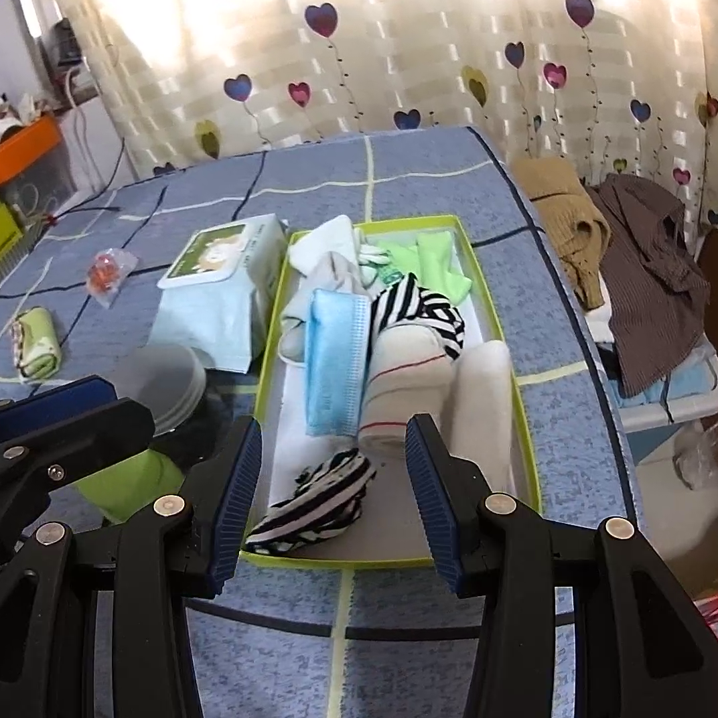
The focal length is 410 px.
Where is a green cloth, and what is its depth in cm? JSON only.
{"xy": [426, 258], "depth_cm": 32.6}
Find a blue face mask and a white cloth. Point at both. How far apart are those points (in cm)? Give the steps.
Blue face mask: pixel (337, 331), depth ≈ 22.7 cm
White cloth: pixel (411, 370), depth ≈ 22.0 cm
Difference in the image plane ≈ 4.6 cm
Depth difference = 22.7 - 22.0 = 0.7 cm
Total distance = √(difference in the image plane² + depth difference²) = √(4.6² + 0.7²) = 4.7 cm
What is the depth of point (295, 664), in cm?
15.6
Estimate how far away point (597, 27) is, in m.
0.48
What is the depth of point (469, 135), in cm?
53.7
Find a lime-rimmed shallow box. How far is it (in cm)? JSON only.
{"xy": [389, 533], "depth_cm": 20.2}
